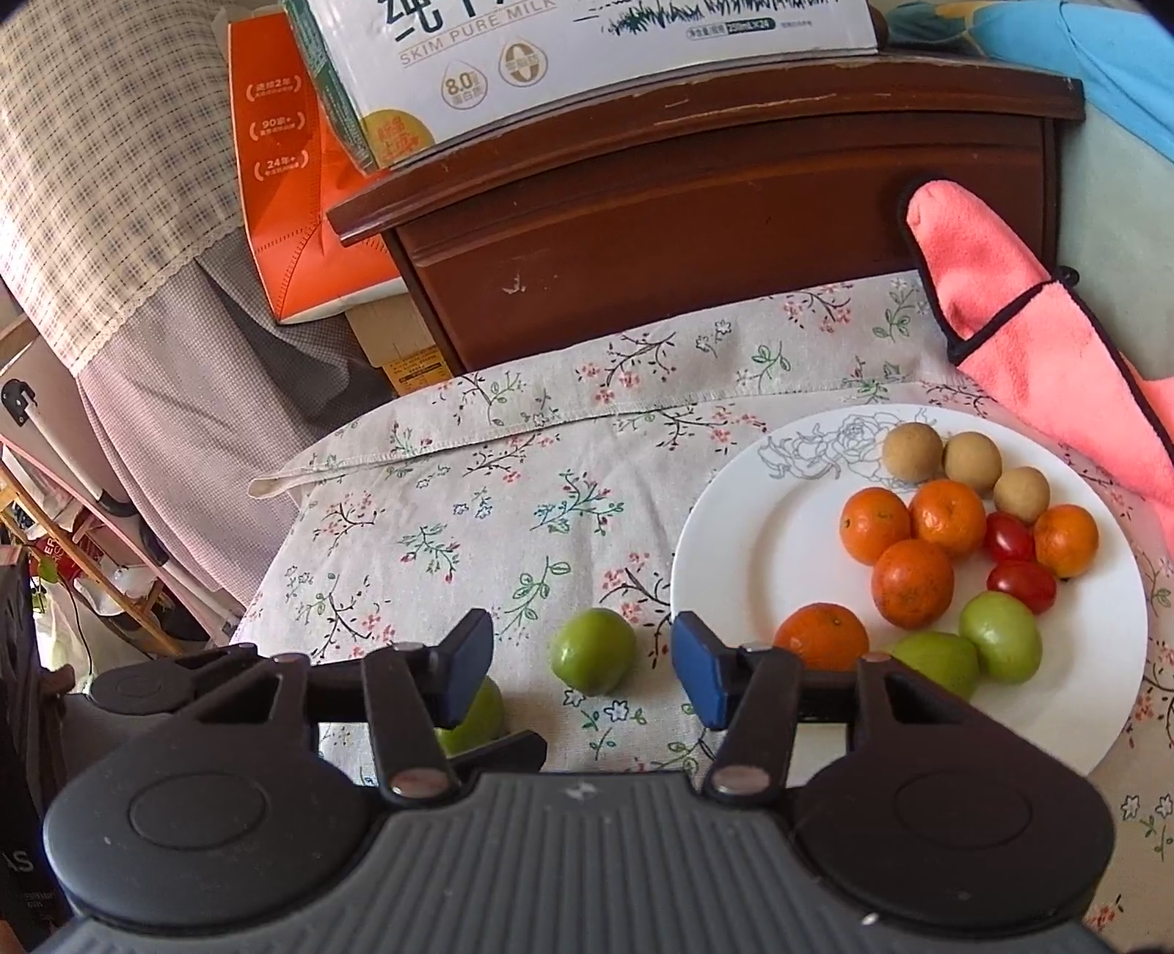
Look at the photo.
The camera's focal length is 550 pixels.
Q: With zero at the image's left edge, would a horizontal ruler reading at the orange @ (874, 518) exceed one at the green fruit @ (593, 650)?
A: yes
Q: On a centred gripper, which side is a bumper pad against the orange @ (874, 518) least needed, right or left?
A: left
Q: For someone behind the camera facing the same way, is the pink cloth @ (1021, 332) on their left-hand side?
A: no
